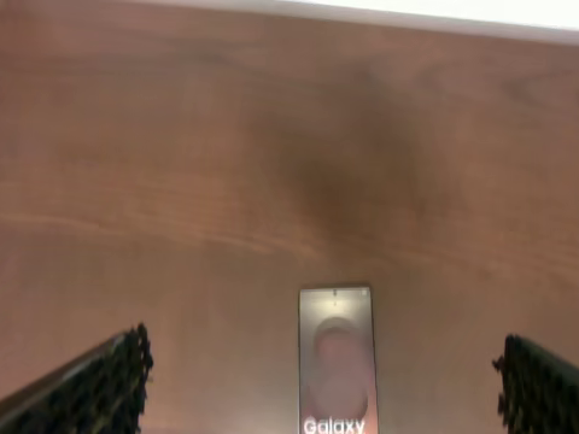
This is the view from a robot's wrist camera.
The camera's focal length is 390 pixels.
> lateral/vertical alignment correction for the phone near (337, 361)
(in mm) No need to be exact.
right: 4 millimeters, then down: 228 millimeters
> Report the distance the phone near (337, 361) lies ahead of the fingertips along the gripper's heading. (in mm) No need to be exact.
roughly 216 millimeters
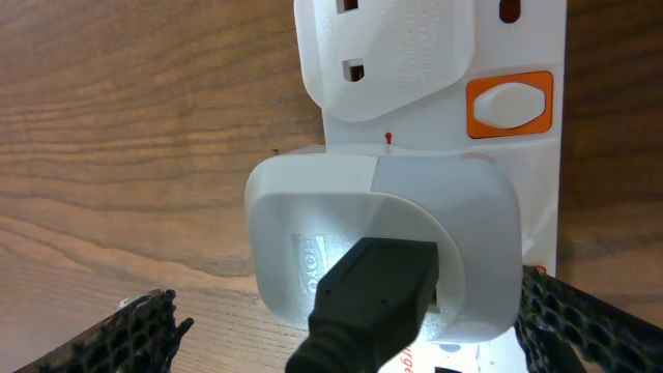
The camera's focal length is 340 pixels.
> lateral/vertical alignment correction for the white adapter near (433, 73)
(in mm) No need to be exact.
right: 27 millimeters, then up: 61 millimeters
> Report the distance the white adapter near (433, 73) lies ahead of the fingertips along the gripper's heading. (in mm) No need to be exact.
roughly 20 millimeters
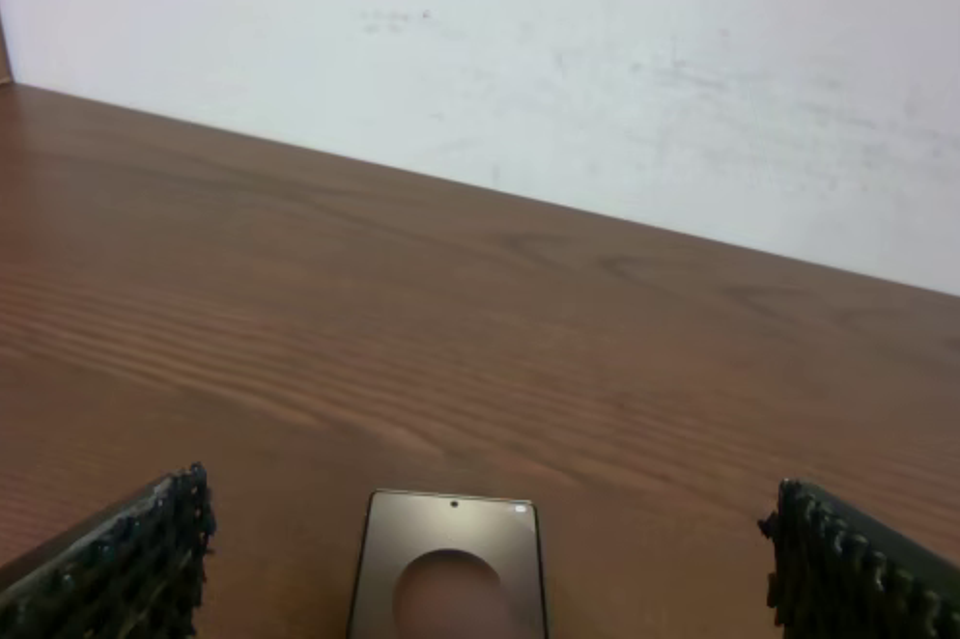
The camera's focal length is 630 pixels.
> lateral/vertical alignment correction for the phone near (451, 555)
(in mm) No need to be exact.
left: 23 millimeters, then down: 148 millimeters
> Report the distance the phone near (451, 555) lies ahead of the fingertips along the gripper's heading. (in mm) No need to be exact.
roughly 121 millimeters
